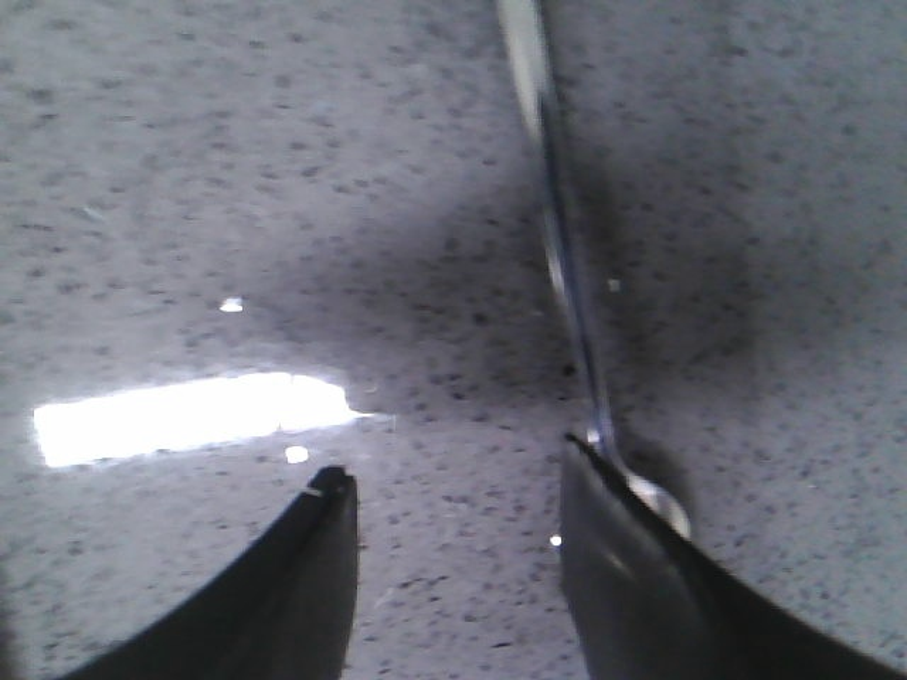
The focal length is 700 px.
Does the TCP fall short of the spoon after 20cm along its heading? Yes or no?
No.
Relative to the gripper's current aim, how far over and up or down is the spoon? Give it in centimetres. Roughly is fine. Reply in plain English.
Correction is 2cm to the right and 5cm up.
